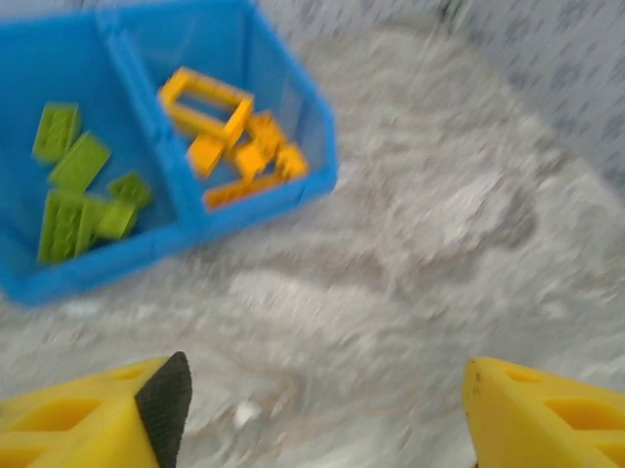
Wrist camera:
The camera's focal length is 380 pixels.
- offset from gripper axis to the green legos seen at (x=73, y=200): Left: 20.9 cm; down: 4.0 cm.
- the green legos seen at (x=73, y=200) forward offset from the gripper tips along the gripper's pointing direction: 23.0 cm.
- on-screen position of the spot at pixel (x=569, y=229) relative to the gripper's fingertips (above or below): Above.
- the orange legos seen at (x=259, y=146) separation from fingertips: 38.0 cm.
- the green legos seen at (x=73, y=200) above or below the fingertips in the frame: Above.
